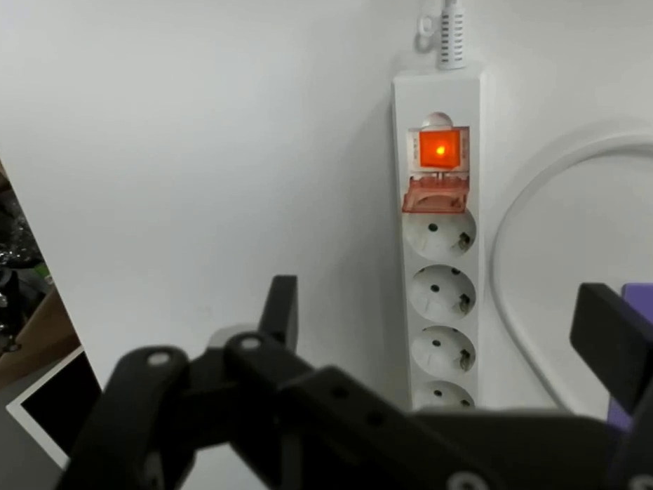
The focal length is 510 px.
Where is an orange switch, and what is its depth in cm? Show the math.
Location: (440, 141)
Endpoints: (420, 149), (460, 148)
Size in pixels = sqrt((460 - 420)^2 + (149 - 148)^2) = 40 px
True size: about 2.2 cm
Distance = focal length * true size / size in pixels = 510 * 2.2 / 40 = 28.1 cm
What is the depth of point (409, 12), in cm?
29.9
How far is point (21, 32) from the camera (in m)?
0.376
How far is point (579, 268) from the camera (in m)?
0.333
